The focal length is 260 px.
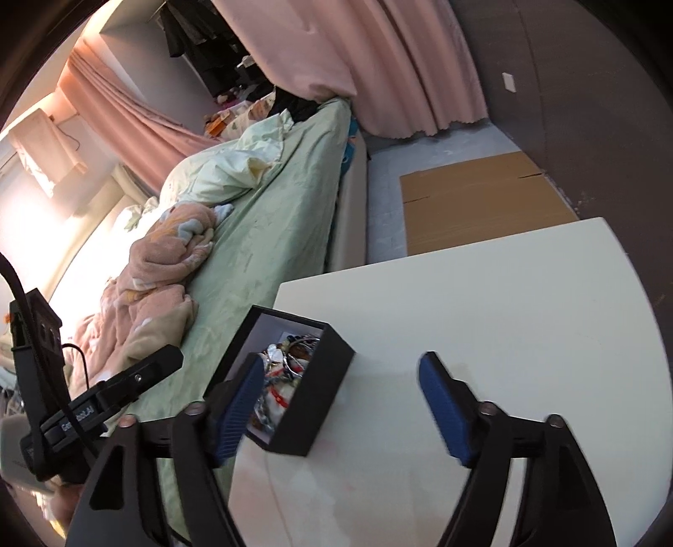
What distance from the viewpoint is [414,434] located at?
6.97 inches

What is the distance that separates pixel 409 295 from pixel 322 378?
120 millimetres

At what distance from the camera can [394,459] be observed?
17.0 centimetres

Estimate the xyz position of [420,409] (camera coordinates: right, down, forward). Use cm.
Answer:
(6.5, 9.7, 18.6)

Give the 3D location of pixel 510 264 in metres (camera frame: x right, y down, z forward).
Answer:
(0.169, -0.024, 0.217)

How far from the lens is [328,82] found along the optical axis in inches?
39.85

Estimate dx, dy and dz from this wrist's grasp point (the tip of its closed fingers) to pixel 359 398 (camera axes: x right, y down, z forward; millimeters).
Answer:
(16, 60, 88)

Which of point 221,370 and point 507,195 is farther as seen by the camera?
point 507,195

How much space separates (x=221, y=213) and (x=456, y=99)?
133.9 cm

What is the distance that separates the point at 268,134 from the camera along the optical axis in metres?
0.90

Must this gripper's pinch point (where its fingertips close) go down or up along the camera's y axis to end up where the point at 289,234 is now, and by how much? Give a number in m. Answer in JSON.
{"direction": "up", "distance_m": 0.137}

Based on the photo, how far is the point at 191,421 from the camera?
0.06 meters

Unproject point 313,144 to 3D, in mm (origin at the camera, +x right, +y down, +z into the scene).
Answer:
(-80, -448, 709)

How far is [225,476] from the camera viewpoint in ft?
0.71

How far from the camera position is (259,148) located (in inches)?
33.27

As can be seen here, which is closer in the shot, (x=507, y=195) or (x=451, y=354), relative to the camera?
(x=451, y=354)

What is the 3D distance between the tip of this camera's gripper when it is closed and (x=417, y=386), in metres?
0.10

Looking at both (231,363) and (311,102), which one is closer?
(231,363)

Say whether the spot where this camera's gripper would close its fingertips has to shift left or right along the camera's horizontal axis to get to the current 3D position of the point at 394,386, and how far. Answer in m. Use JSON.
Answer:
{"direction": "right", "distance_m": 0.046}

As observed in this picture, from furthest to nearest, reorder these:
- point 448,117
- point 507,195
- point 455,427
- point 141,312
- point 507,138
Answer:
1. point 448,117
2. point 507,138
3. point 507,195
4. point 141,312
5. point 455,427

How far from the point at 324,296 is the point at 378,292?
6.7 centimetres

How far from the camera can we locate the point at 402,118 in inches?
48.49

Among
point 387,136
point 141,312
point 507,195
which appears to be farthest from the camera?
point 387,136

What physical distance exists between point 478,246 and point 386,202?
94.4 centimetres

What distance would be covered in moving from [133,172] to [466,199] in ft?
8.10

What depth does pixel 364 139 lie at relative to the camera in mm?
1413

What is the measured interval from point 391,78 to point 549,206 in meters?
1.02
